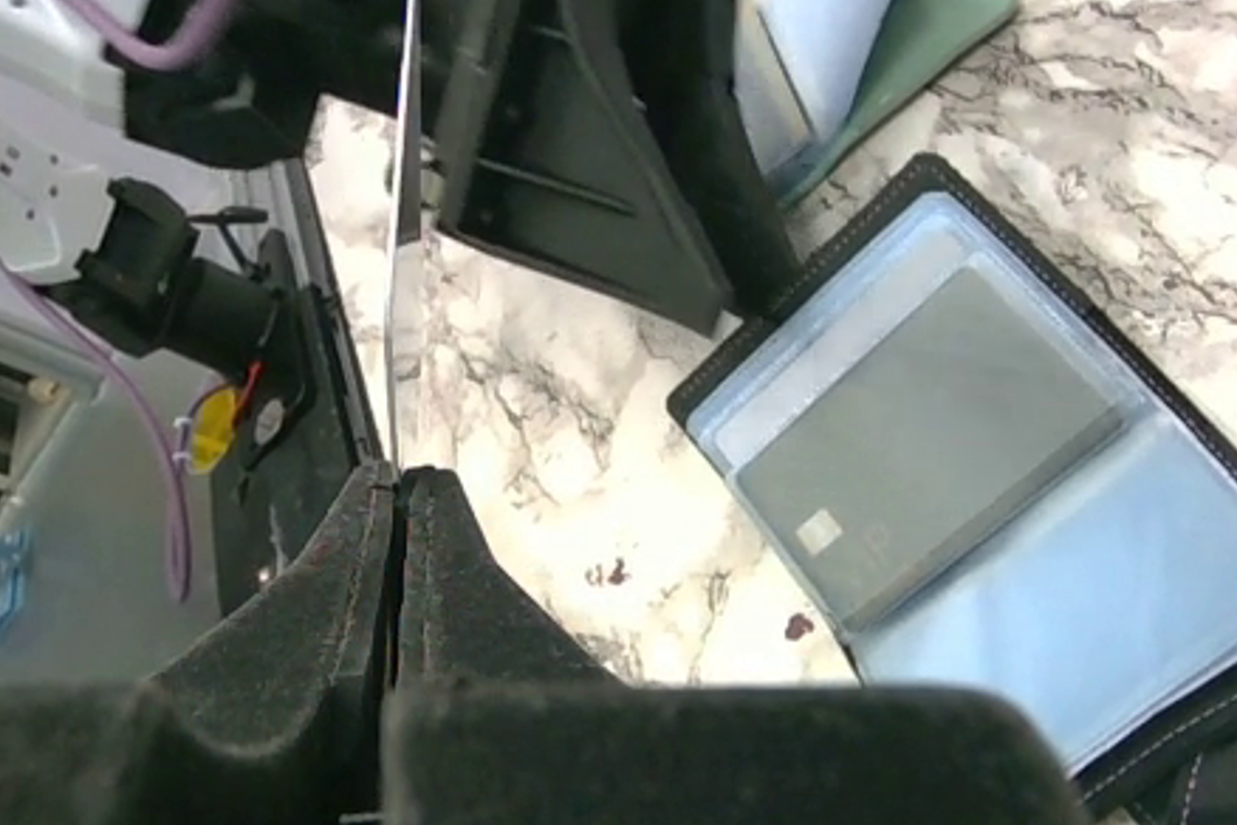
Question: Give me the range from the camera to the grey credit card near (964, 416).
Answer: 0.279 m

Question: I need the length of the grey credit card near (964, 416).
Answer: 0.087 m

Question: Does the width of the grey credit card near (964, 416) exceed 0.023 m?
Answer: yep

